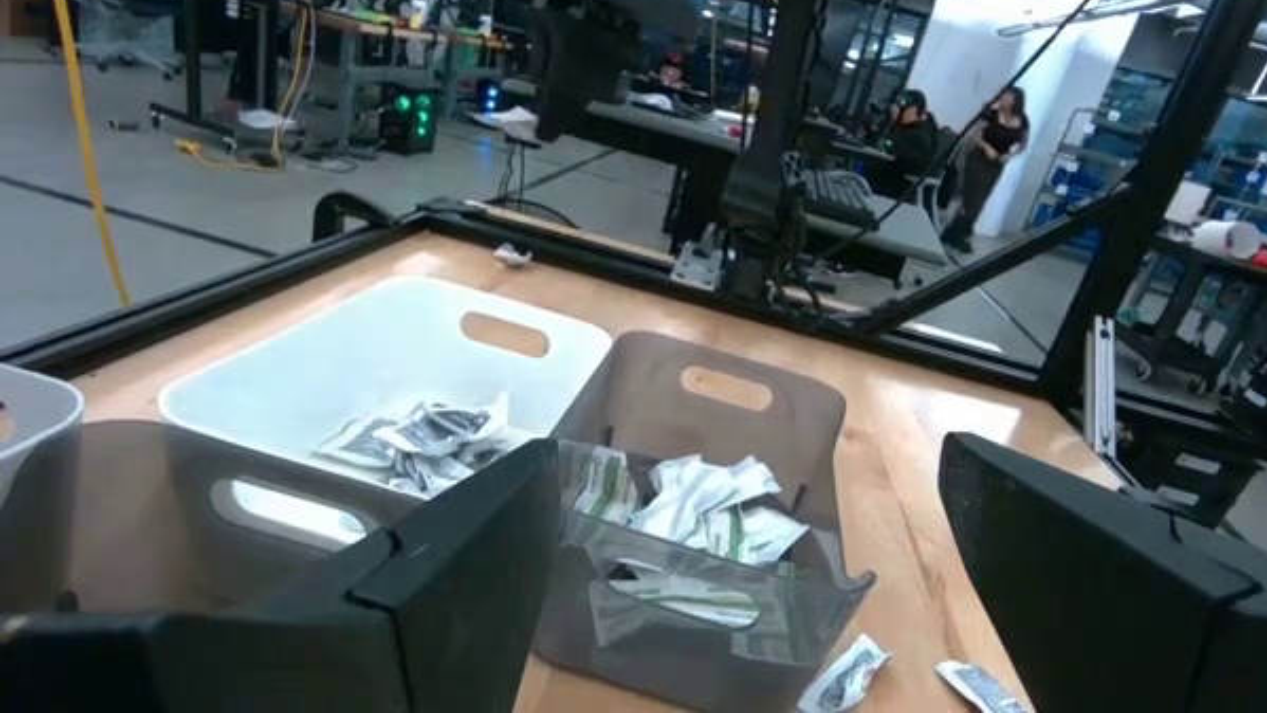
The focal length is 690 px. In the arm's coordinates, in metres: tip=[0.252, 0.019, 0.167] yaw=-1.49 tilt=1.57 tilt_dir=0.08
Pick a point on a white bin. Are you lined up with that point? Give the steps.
White bin: pixel (383, 352)
Spot straight below the gripper: below the picture
Gap right in the picture ≈ -0.160 m
Gap up in the picture ≈ 0.281 m
Picture right, in the arm's axes = (cos(yaw), sin(yaw)) = (cos(-1.49), sin(-1.49)) = (0.081, -0.997)
Picture up, in the arm's axes = (-sin(yaw), cos(yaw)) = (0.997, 0.081)
Move = gap right * picture right + gap up * picture up = -0.160 * (0.081, -0.997) + 0.281 * (0.997, 0.081) = (0.267, 0.182) m
Goal = tip + move = (0.252, 0.019) + (0.267, 0.182) = (0.519, 0.201) m
Length of the move = sqrt(0.267^2 + 0.182^2) = 0.323 m
Lined up (within 0.02 m)? 0.323 >= 0.02, so no
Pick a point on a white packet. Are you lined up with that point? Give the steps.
White packet: pixel (857, 661)
Spot straight below the gripper: below the picture
Gap right in the picture ≈ 0.116 m
Gap up in the picture ≈ 0.151 m
Picture right, in the arm's axes = (cos(yaw), sin(yaw)) = (cos(-1.49), sin(-1.49)) = (0.081, -0.997)
Picture up, in the arm's axes = (-sin(yaw), cos(yaw)) = (0.997, 0.081)
Move = gap right * picture right + gap up * picture up = 0.116 * (0.081, -0.997) + 0.151 * (0.997, 0.081) = (0.160, -0.103) m
Goal = tip + move = (0.252, 0.019) + (0.160, -0.103) = (0.412, -0.084) m
Length of the move = sqrt(0.160^2 + (-0.103)^2) = 0.190 m
Lined up (within 0.02 m)? 0.190 >= 0.02, so no
